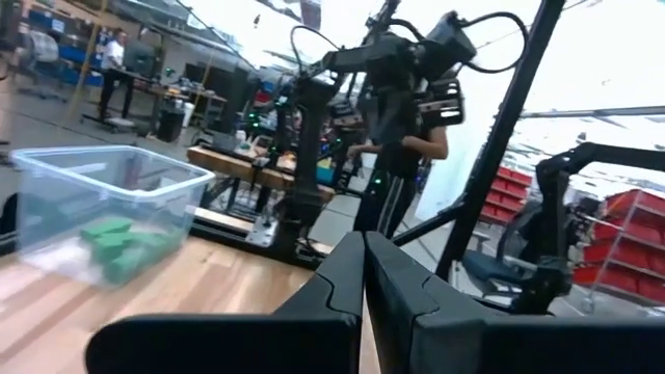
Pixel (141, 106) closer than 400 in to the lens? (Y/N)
Y

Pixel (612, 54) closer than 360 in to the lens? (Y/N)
Y

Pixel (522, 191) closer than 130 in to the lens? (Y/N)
N

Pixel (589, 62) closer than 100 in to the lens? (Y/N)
N

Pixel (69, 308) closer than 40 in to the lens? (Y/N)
Y

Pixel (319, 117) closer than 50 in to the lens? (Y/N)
Y

